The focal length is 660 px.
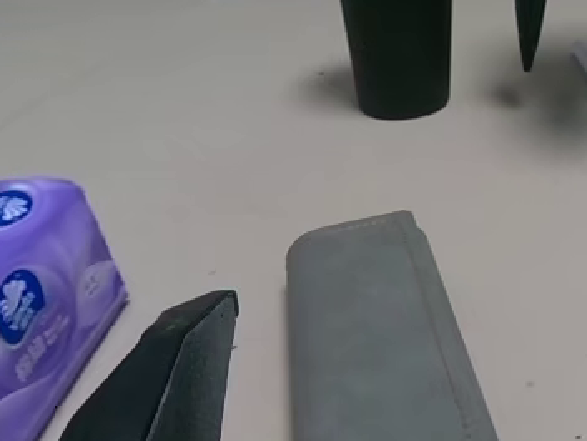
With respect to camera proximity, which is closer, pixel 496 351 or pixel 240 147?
pixel 496 351

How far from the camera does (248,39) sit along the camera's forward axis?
2.115 ft

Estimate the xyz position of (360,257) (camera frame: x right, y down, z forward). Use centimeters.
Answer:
(2.8, 1.5, 27.0)

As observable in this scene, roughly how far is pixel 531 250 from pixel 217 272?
0.484 ft

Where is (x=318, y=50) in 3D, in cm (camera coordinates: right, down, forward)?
(2.3, -14.7, 58.8)

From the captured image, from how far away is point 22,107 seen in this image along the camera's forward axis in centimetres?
56.9

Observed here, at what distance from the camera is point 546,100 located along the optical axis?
43.0 centimetres

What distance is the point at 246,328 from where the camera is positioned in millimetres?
276

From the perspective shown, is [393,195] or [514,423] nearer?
[514,423]

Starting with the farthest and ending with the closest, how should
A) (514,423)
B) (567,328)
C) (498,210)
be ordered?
(498,210) > (567,328) > (514,423)

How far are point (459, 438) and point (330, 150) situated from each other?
257mm

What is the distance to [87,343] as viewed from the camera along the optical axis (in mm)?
276

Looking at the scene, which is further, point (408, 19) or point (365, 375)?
point (408, 19)

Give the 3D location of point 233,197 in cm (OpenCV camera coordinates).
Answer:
(-3.3, -1.3, 38.0)

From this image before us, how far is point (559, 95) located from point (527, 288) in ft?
0.708

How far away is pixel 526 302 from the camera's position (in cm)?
26.0

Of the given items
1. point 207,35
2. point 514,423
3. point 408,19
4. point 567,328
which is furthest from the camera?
point 207,35

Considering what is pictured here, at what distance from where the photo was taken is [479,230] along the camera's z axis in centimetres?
31.0

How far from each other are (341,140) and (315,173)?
4.5 cm

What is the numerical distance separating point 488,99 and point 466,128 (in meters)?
0.048

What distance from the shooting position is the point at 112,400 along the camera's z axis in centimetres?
9.0

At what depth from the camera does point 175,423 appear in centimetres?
9.3

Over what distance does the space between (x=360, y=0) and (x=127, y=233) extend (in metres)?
0.199
